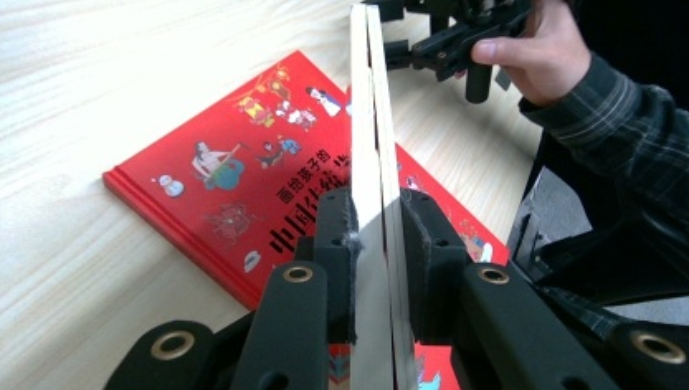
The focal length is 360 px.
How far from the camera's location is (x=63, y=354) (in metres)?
0.151

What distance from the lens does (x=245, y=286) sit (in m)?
0.190

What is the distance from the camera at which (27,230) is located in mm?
162

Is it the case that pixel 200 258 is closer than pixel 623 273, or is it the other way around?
pixel 200 258

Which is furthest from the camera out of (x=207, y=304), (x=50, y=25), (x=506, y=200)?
(x=506, y=200)

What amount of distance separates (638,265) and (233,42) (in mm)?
473

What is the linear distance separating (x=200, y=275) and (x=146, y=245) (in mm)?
31

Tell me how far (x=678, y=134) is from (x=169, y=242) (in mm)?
426

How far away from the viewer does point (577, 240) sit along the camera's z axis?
50.97 inches

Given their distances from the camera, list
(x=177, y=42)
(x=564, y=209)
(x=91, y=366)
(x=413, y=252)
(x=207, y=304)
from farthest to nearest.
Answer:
(x=564, y=209) → (x=177, y=42) → (x=207, y=304) → (x=91, y=366) → (x=413, y=252)

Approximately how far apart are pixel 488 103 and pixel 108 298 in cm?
41.0

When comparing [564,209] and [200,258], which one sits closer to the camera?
[200,258]

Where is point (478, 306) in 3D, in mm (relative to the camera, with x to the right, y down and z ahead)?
(24, 20, 65)

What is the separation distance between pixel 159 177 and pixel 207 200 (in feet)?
0.090

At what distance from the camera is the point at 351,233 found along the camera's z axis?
8.6cm

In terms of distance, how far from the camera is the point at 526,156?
16.27 inches

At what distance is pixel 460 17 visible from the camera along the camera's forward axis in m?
0.315

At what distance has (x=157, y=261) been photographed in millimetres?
183

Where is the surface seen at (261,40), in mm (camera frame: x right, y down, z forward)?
(-67, -125, 288)

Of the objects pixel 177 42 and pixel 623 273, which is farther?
pixel 623 273

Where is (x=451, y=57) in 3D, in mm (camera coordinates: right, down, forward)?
(87, -112, 289)

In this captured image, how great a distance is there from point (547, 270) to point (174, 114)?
1491 millimetres

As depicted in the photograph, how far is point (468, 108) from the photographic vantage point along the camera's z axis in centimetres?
39.5
